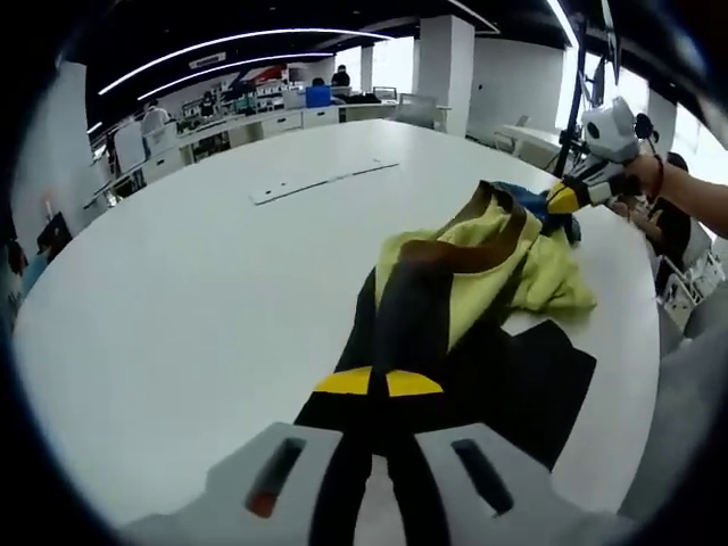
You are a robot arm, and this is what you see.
The distance between the lens and the white table at 171,296 is 188 millimetres.
Between the spot at pixel 181,197 and the garment at 478,284, the one lying at greater depth is the spot at pixel 181,197.
The distance from the camera to the spot at pixel 446,166 minus the distance to the spot at pixel 432,341 comes out to 335 millimetres.
The Euclidean distance from the garment at 478,284 to the white table at 171,296 measures 291 millimetres.
The spot at pixel 518,344 lies at roughly 149 millimetres from the camera.
Relative to the camera, the spot at pixel 280,387 sits at a depth of 137 millimetres.
Of the spot at pixel 286,145 and the spot at pixel 532,395, nearest the camera position is the spot at pixel 532,395.
